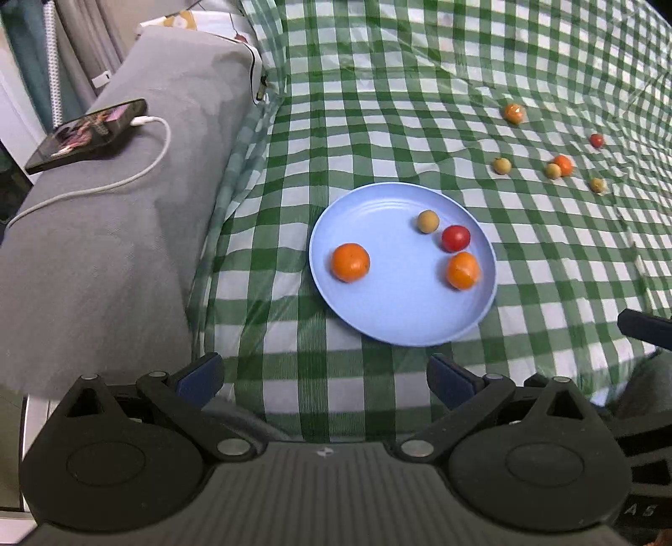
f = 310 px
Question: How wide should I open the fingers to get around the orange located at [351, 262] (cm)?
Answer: roughly 3.7 centimetres

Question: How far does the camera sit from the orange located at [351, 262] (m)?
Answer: 0.297 metres.

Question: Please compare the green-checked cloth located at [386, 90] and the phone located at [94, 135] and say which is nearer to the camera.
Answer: The phone is nearer the lens.

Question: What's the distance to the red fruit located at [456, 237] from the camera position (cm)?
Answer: It's 31.5 centimetres away.

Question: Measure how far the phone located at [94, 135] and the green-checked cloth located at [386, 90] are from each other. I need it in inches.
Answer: That's roughly 19.2 inches.

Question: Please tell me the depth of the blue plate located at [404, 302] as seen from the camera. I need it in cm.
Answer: About 30.3 centimetres from the camera.

